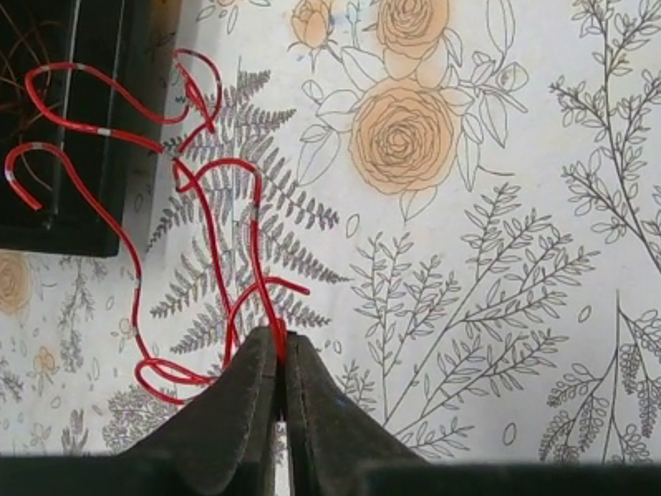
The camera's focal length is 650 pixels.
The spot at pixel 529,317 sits 21.2 centimeters from the camera.
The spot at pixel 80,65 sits 24.5 centimeters from the camera.
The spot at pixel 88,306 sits 31.3 centimeters from the camera.
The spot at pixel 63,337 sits 32.3 centimeters from the camera.
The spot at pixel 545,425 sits 21.1 centimeters from the camera.
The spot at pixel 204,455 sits 7.6 centimeters from the camera.
